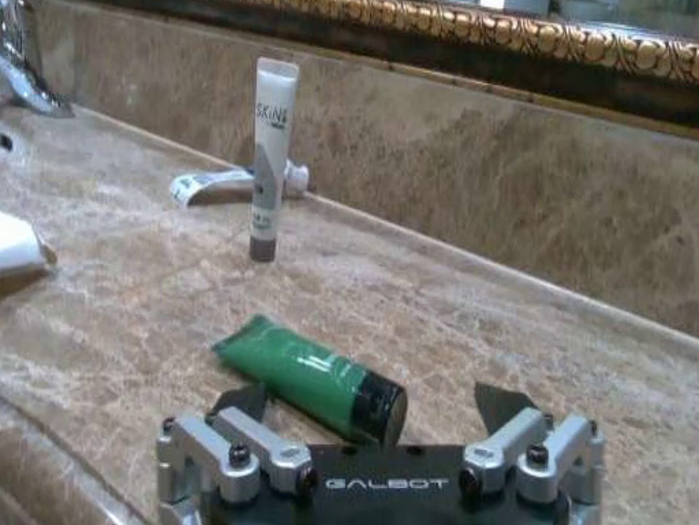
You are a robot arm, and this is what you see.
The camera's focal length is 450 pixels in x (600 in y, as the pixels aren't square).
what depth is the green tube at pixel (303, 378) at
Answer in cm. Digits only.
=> 20.9
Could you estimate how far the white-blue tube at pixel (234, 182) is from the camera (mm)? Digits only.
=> 461
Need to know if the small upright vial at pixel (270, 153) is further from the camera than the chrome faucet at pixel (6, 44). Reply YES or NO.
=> NO
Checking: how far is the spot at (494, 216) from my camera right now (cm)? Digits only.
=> 44.6
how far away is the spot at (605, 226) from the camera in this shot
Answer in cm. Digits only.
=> 40.1
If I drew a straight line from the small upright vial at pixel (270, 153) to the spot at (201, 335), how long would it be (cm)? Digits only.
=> 12.4
